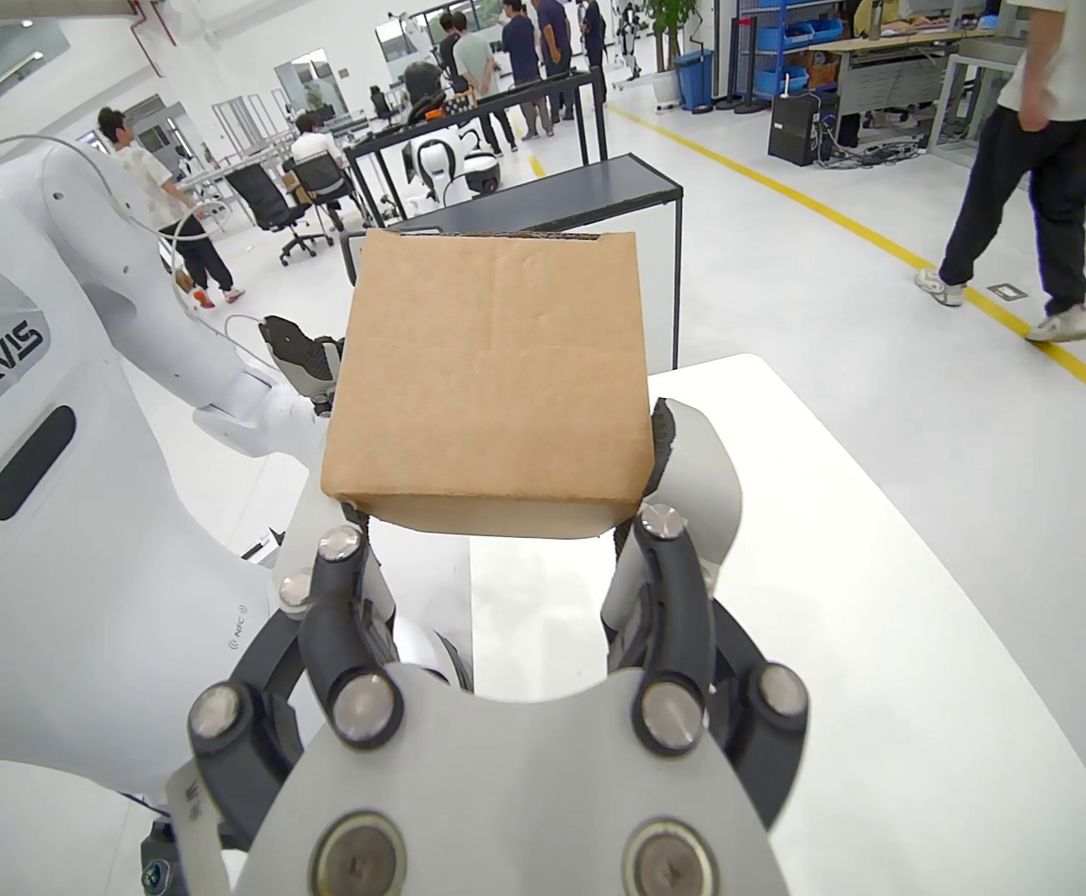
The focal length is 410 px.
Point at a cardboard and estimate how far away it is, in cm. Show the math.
Location: (492, 393)
Opposite edges: (338, 381), (646, 386)
Size in pixels = √((646 − 338)² + (386 − 381)²) = 308 px
Real size ≈ 7.8 cm
Depth = focal length × real size ÷ size in pixels = 410 × 7.8 ÷ 308 = 10.4 cm
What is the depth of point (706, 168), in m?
3.502
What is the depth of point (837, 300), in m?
1.934
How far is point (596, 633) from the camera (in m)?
0.516
